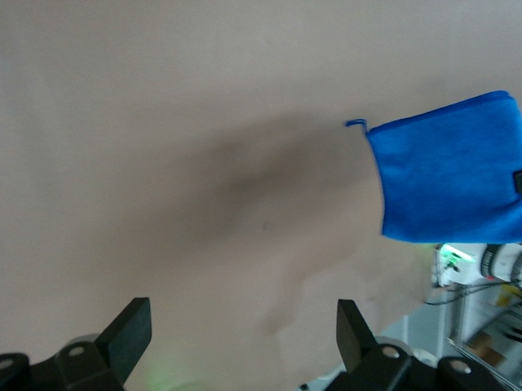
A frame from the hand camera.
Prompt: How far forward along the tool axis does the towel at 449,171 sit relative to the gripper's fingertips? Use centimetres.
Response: 25.0 centimetres

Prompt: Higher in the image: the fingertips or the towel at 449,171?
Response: The towel at 449,171

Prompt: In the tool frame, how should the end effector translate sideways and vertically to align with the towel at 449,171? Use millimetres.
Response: Right: 250 millimetres, up: 76 millimetres

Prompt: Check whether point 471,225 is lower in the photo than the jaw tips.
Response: No

